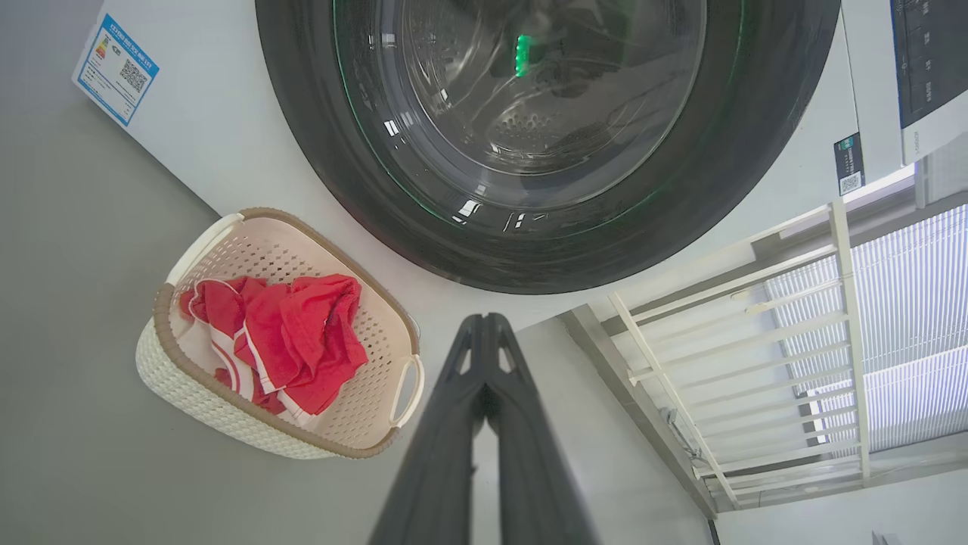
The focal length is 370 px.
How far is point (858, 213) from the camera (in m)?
1.232
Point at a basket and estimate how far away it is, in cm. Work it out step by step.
Location: (260, 244)
Opposite edges: (230, 435), (347, 258)
Size in pixels = √((347 − 230)² + (435 − 258)²) = 212 px
Actual size ≈ 25.7 cm
Depth = focal length × actual size / size in pixels = 370 × 25.7 / 212 = 44.9 cm
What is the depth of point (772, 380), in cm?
182.2
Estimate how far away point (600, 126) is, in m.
0.398
